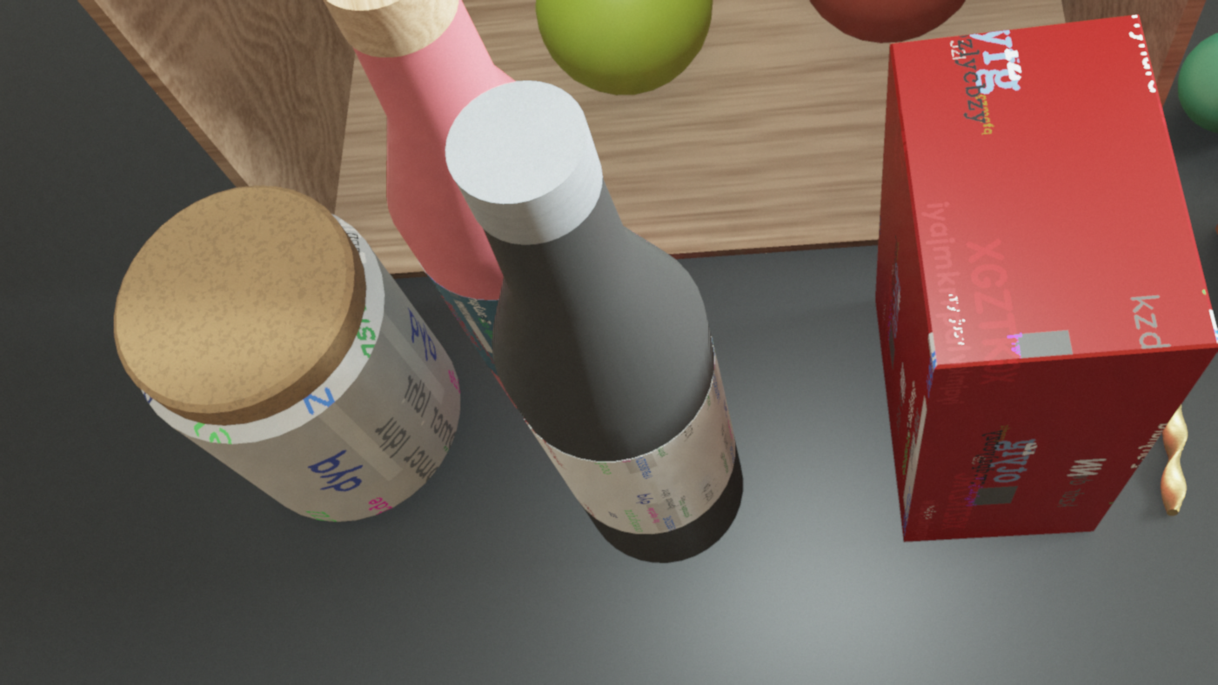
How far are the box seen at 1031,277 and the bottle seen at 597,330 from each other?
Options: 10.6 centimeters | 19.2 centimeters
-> 10.6 centimeters
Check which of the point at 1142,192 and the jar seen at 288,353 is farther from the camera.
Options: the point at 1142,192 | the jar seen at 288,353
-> the jar seen at 288,353
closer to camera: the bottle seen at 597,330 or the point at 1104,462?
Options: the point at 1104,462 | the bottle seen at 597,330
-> the bottle seen at 597,330
